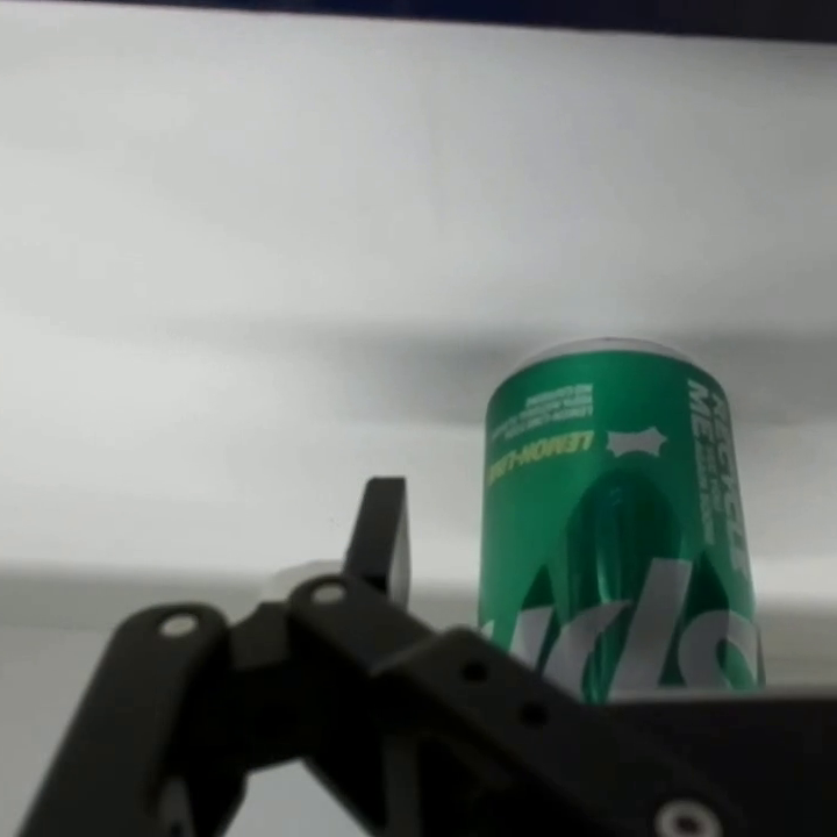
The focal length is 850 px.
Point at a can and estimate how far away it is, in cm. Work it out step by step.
Pixel: (608, 499)
Opposite edges: (482, 532), (741, 510)
Size in the image = sqrt((741 - 482)^2 + (532 - 510)^2) = 260 px
Real size: about 5.7 cm
Distance = focal length * real size / size in the image = 850 * 5.7 / 260 = 18.6 cm
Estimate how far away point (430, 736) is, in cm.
9.0
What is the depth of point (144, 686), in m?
0.10
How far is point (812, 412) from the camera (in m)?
0.21
